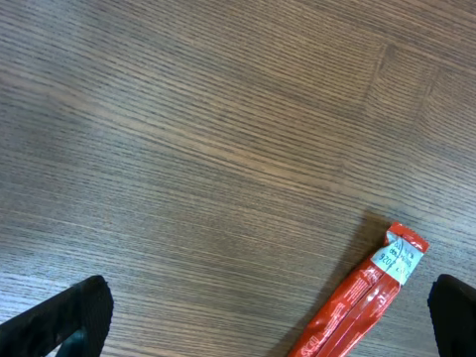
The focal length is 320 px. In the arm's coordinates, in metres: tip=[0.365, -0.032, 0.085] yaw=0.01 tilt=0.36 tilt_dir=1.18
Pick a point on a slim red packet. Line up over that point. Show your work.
Slim red packet: at (352, 311)
Spot straight below the gripper: (247, 215)
Error right in the image ≈ 0.064 m
Error up in the image ≈ -0.060 m
Image right, in the arm's axes = (cos(yaw), sin(yaw)) = (cos(0.01), sin(0.01)) = (1.000, 0.010)
Image up, in the arm's axes = (-sin(yaw), cos(yaw)) = (-0.010, 1.000)
Move = error right · image right + error up · image up = 0.064 · (1.000, 0.010) + (-0.060) · (-0.010, 1.000) = (0.065, -0.059) m
Target = tip + move = (0.365, -0.032) + (0.065, -0.059) = (0.430, -0.091) m
Length of the move = √(0.065² + (-0.059)²) = 0.088 m
Already lined up (within 0.02 m)? 0.088 ≥ 0.02, so no
